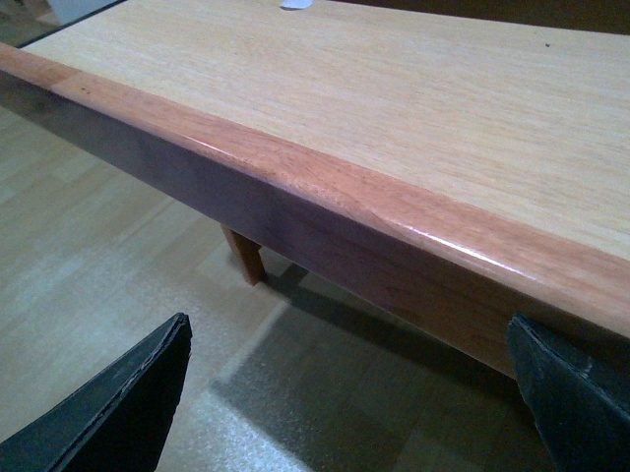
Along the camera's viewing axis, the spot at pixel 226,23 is 288 mm out.
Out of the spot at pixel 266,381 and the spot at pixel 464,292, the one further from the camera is the spot at pixel 266,381.
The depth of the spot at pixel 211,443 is 763 mm.
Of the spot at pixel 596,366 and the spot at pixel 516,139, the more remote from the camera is the spot at pixel 516,139.
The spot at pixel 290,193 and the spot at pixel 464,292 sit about 61 mm from each other.
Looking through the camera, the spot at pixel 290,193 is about 128 mm away.
